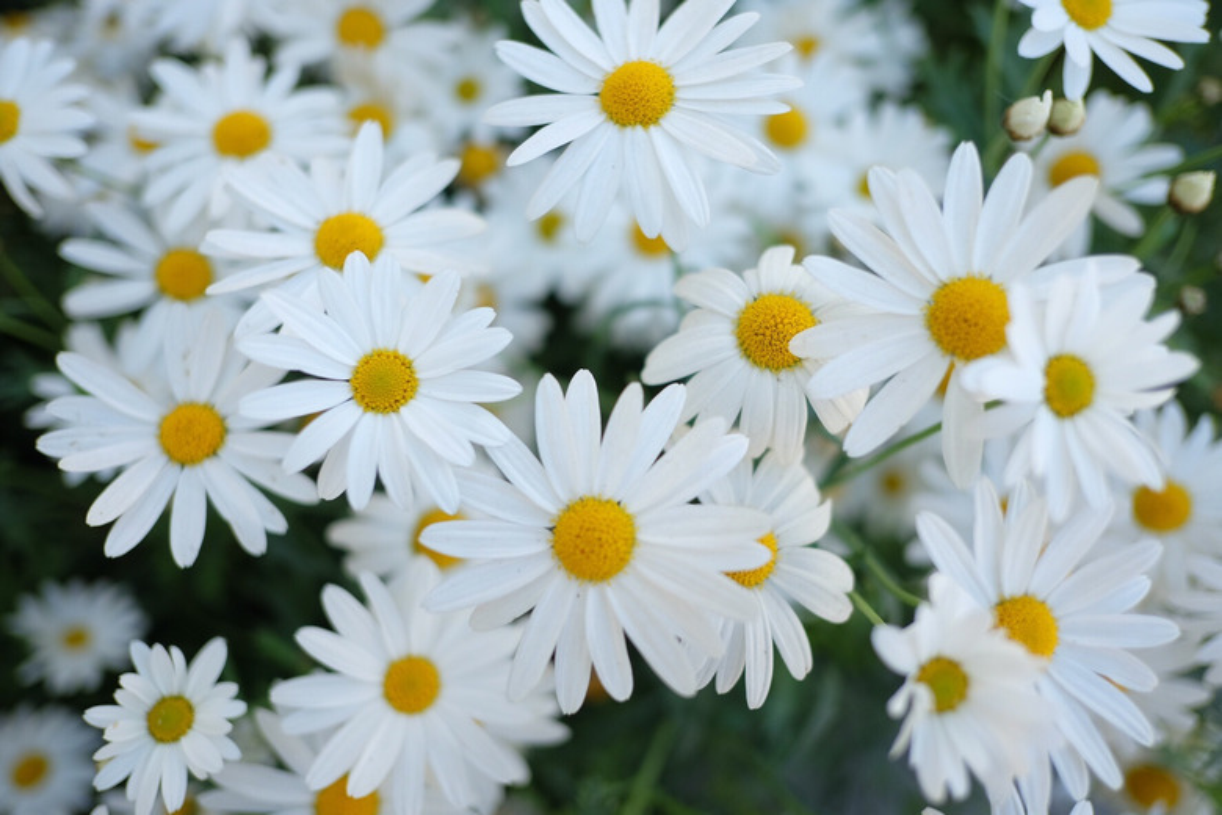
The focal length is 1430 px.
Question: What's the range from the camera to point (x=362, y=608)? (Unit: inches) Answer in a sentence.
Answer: In this image, the depth of point (x=362, y=608) is roughly 10.2 in.

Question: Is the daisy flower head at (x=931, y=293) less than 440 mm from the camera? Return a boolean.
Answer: true

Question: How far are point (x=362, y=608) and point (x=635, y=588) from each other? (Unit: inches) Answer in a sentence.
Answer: The distance separating point (x=362, y=608) and point (x=635, y=588) is roughly 2.4 in.

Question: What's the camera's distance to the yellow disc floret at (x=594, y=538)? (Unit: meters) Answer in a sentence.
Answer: The camera is separated from the yellow disc floret at (x=594, y=538) by 0.222 m.

